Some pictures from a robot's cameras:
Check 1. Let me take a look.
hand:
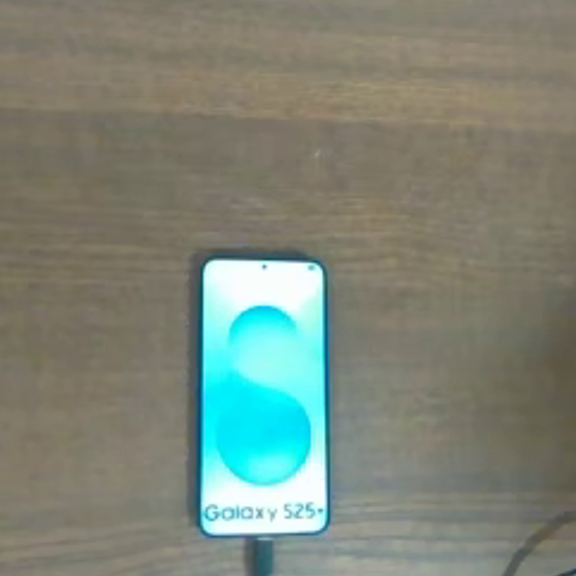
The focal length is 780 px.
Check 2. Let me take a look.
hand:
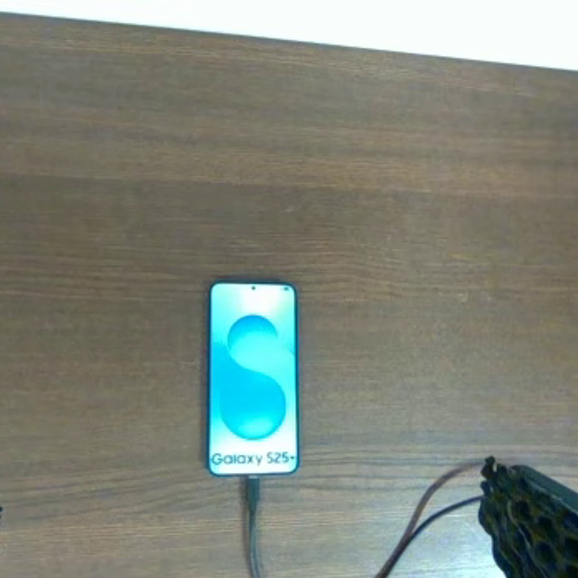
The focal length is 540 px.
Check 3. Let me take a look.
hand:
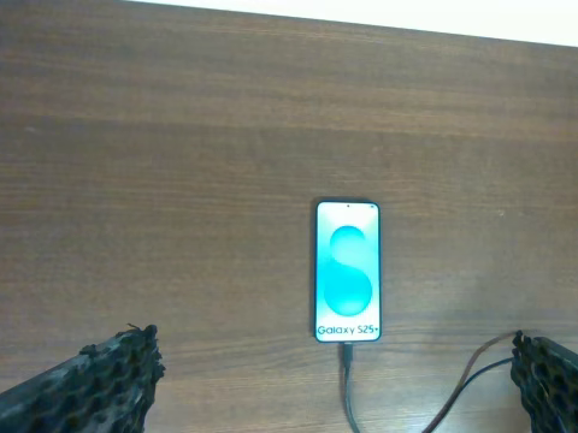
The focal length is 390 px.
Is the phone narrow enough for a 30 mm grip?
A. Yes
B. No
B.
